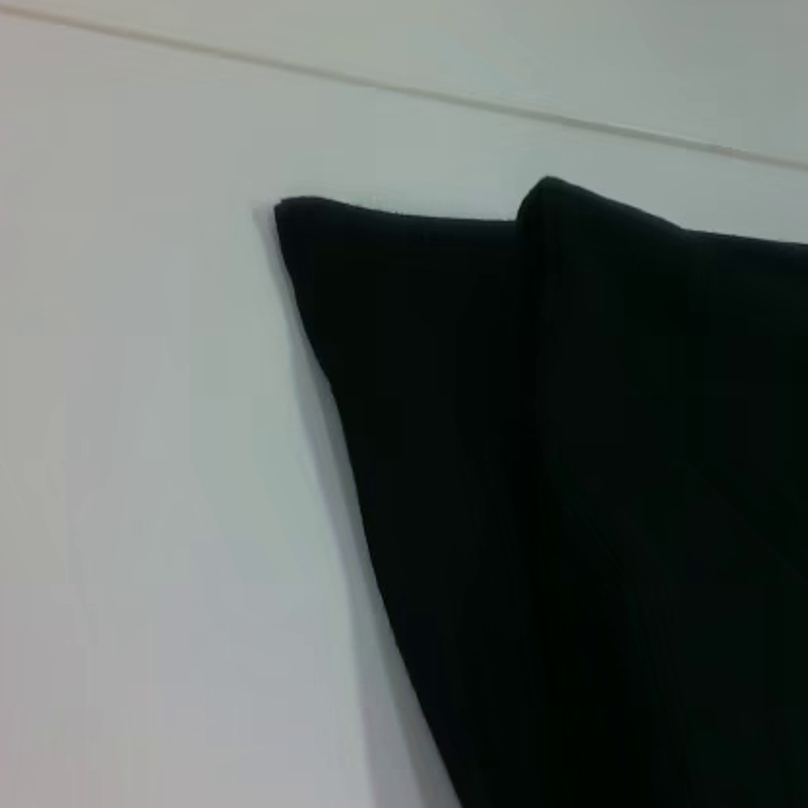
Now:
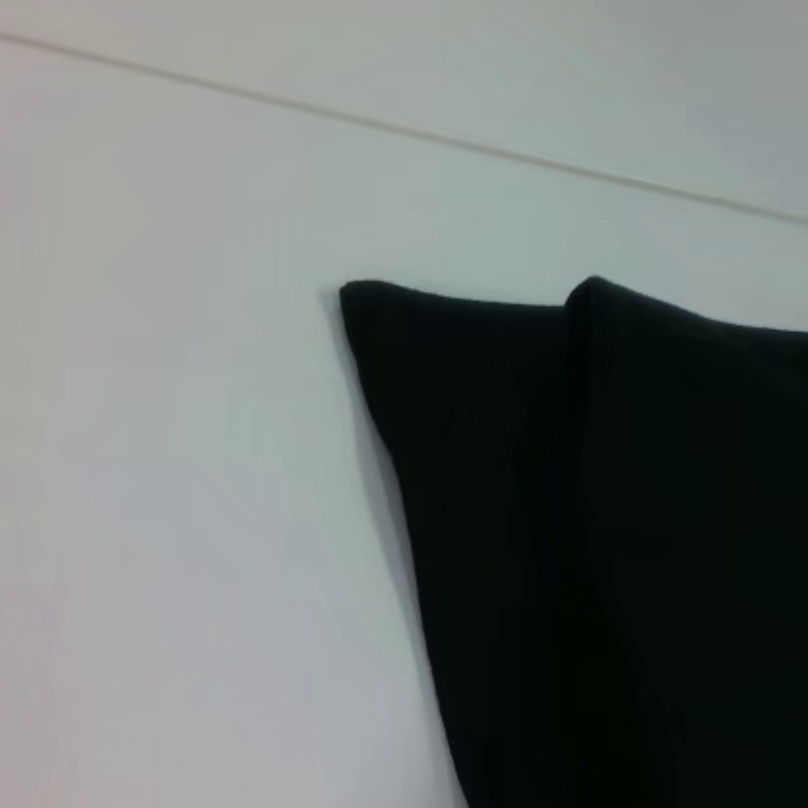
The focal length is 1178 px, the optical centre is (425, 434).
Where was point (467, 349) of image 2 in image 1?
[417, 269]
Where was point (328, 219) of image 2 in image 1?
[261, 129]
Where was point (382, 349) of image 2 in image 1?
[320, 272]
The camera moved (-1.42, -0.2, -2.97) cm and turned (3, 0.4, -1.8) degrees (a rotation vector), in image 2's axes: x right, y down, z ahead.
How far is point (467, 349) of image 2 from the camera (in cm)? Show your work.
In image 1: (417, 269)
Lens distortion: small
Corrected for the turn = (417, 269) rotated by (-3, -0.4, 1.8) degrees = (413, 331)
Shift in x = 413 - 467 = -54 px
Pixels from centre = 413 - 425 = -12 px
Depth = (focal length * move right - pixels from centre * move ahead) / shift = (1178 * (-1.42) - (-12) * (-2.97)) / (-54) = (-1672.76 - 35.64) / (-54) = -1708.4 / (-54) = 31.6 cm
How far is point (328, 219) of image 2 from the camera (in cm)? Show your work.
In image 1: (261, 129)
Lens distortion: small
Corrected for the turn = (261, 129) rotated by (-3, -0.4, 1.8) degrees = (263, 189)
Shift in x = 263 - 328 = -65 px
Pixels from centre = 263 - 425 = -162 px
Depth = (focal length * move right - pixels from centre * move ahead) / shift = (1178 * (-1.42) - (-162) * (-2.97)) / (-65) = (-1672.76 - 481.14) / (-65) = -2153.9 / (-65) = 33.1 cm
